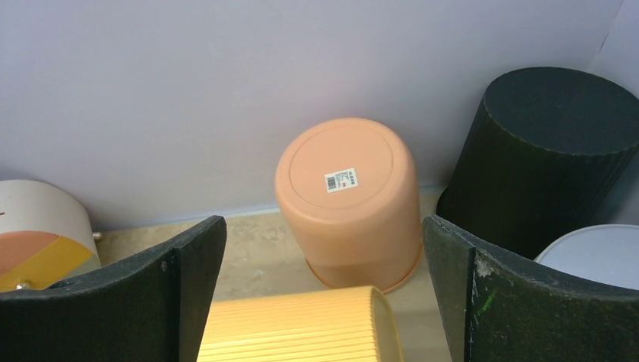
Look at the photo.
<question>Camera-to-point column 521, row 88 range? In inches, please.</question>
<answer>about 17 inches</answer>
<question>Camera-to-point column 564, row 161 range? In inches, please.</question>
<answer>about 14 inches</answer>
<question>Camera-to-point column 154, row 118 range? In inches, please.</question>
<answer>about 22 inches</answer>
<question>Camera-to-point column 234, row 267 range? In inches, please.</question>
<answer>about 27 inches</answer>
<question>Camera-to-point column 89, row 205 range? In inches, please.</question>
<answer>about 30 inches</answer>
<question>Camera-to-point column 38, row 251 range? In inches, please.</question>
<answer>about 24 inches</answer>
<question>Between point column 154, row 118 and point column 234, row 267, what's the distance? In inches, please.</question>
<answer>about 13 inches</answer>
